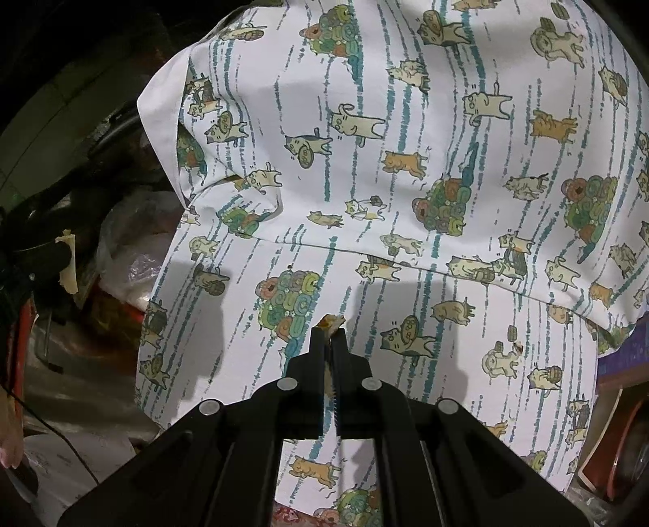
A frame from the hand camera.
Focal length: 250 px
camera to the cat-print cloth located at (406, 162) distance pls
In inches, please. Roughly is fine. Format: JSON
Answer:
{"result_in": 8}
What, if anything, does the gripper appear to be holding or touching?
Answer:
The gripper's jaws appear to be at a piece of white fabric with a printed animal pattern.
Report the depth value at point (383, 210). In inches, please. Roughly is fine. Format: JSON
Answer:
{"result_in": 11}
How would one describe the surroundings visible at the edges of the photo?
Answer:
The surroundings appear to be a dim, cluttered indoor space with a tiled area at the upper left.
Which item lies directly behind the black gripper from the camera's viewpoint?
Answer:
A large patterned cloth lies directly behind the black gripper.
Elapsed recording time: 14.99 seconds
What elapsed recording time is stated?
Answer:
The stated elapsed recording time is 14.99 seconds.
